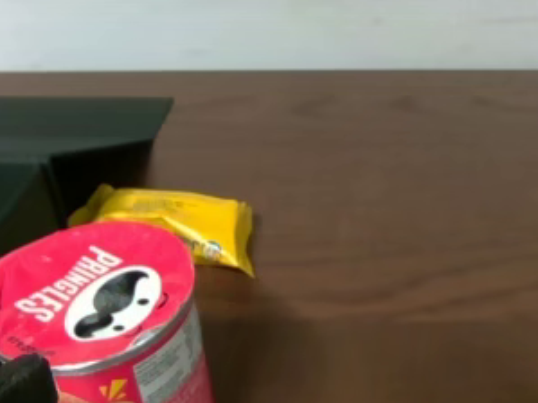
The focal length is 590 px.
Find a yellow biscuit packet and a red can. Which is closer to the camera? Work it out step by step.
Yellow biscuit packet: at (209, 222), depth ≈ 34.6 cm
Red can: at (89, 306), depth ≈ 18.9 cm
Comparison: 18.9 < 34.6
Closer: red can
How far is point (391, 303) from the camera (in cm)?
33.1
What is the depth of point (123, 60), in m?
0.60
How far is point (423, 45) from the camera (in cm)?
58.7
